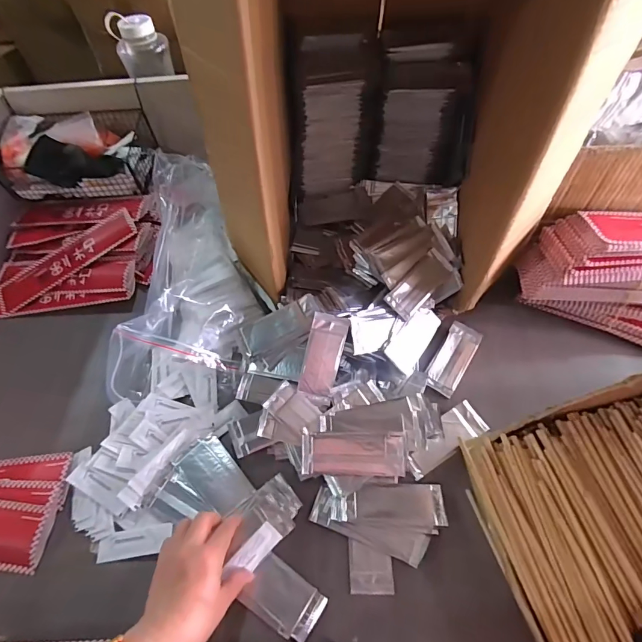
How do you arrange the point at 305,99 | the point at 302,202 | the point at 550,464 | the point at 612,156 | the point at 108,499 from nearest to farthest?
the point at 550,464 → the point at 108,499 → the point at 612,156 → the point at 305,99 → the point at 302,202

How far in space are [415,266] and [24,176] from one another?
72.7cm

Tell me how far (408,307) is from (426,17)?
0.54 m

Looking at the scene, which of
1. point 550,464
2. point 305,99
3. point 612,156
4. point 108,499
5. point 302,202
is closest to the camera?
point 550,464

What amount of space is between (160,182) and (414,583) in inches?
24.19

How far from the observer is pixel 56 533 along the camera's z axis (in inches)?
18.93

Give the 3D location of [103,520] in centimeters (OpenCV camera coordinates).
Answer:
(-27.0, 24.7, 47.8)

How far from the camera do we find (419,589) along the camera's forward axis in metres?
0.43

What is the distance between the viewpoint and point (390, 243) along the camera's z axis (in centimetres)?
61.9

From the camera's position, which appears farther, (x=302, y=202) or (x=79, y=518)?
(x=302, y=202)

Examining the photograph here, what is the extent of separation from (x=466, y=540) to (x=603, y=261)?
403 millimetres

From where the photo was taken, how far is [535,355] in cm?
59.8

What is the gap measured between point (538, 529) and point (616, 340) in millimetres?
329

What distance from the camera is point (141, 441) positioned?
51.9 centimetres

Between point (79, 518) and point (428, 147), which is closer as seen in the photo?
point (79, 518)

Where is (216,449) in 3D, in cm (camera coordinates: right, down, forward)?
(-13.8, 17.0, 51.7)

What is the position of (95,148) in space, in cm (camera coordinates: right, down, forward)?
(-42.8, -32.7, 73.8)

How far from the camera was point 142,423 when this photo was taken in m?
0.53

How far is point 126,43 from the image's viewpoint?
2.568 feet

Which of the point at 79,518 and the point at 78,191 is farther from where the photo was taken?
the point at 78,191

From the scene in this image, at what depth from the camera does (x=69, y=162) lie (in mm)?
711

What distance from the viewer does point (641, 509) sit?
1.374 ft

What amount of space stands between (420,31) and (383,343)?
1.926 feet
